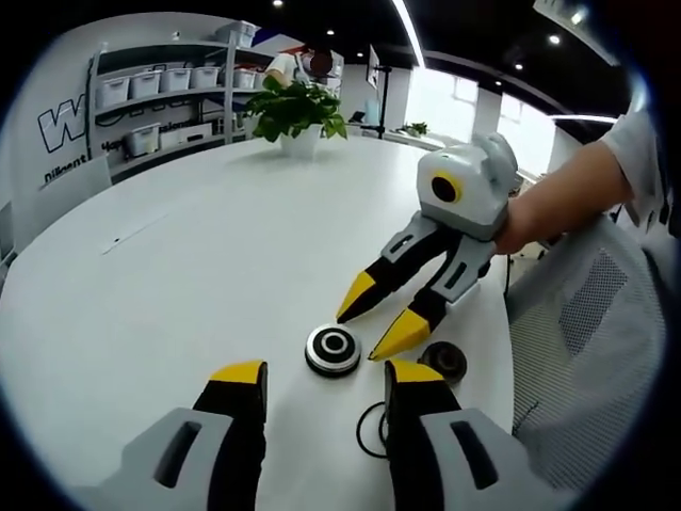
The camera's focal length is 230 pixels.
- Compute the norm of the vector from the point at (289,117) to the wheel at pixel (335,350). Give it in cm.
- 71.4 centimetres or so.
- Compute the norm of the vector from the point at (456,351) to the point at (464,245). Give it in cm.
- 8.8 centimetres or so.
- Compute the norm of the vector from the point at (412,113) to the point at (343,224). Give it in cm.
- 536.7 centimetres or so.
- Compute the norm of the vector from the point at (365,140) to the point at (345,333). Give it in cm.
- 156.2 centimetres or so.
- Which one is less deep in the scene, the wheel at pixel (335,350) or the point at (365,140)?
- Going with the wheel at pixel (335,350).
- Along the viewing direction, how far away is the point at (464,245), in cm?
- Approximately 16.5 centimetres.
